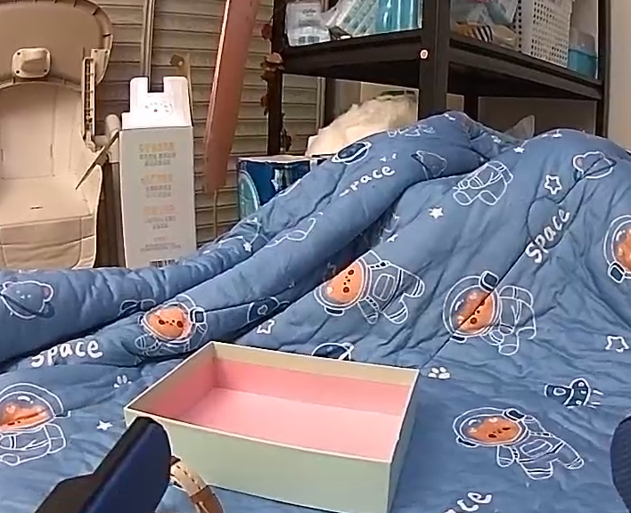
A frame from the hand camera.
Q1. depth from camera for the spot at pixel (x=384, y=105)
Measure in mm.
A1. 1025 mm.

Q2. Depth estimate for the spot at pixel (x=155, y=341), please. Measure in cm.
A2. 55.2 cm.

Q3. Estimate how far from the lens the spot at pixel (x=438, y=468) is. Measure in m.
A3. 0.392 m.

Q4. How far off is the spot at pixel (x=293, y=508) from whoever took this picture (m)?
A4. 0.348 m.

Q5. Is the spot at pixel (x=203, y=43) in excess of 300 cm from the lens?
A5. No.

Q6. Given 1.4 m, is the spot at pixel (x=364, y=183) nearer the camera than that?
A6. Yes.

